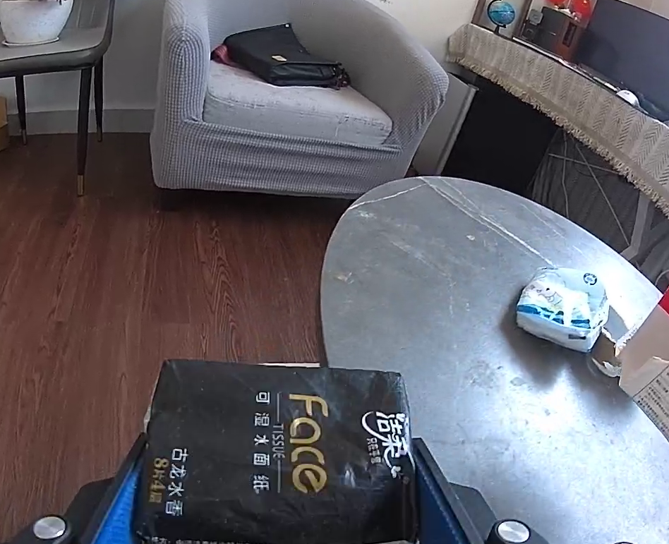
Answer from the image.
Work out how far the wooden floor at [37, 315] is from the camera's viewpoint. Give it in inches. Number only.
29.2

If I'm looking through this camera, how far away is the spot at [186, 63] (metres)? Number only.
0.808

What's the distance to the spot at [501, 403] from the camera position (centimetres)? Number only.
20.6

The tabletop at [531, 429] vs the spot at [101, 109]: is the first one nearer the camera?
Yes

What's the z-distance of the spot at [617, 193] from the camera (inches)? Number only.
53.7

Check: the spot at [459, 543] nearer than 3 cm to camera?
No

